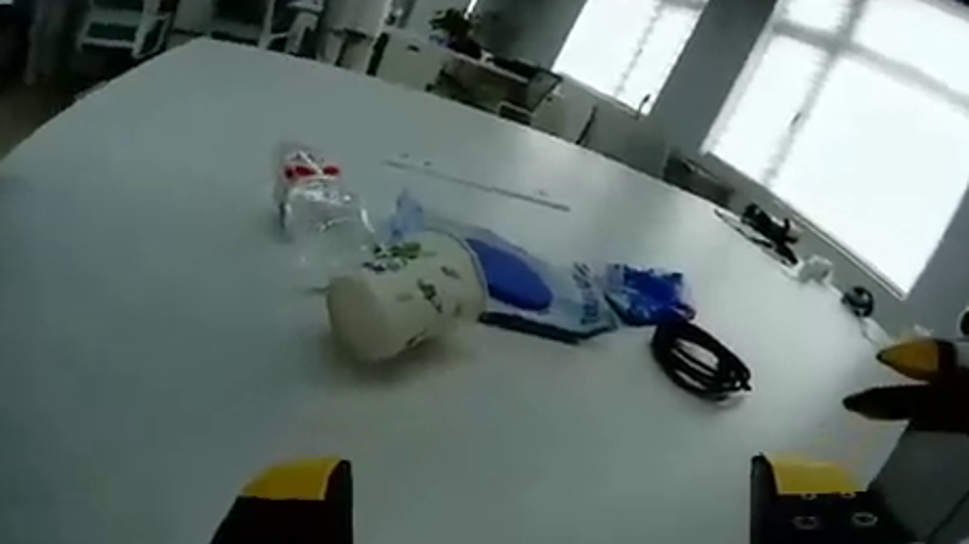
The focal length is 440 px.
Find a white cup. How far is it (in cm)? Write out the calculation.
Pixel: (423, 284)
Opposite edges: (384, 248), (424, 341)
Span in the image = sqrt((424 - 384)**2 + (341 - 248)**2) = 101 px
Actual span ~ 5.8 cm
Distance from the camera = focal length * actual span / span in the image = 440 * 5.8 / 101 = 25.3 cm
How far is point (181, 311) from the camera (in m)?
0.190
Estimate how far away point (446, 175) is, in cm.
57.6
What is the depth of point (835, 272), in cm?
210.8
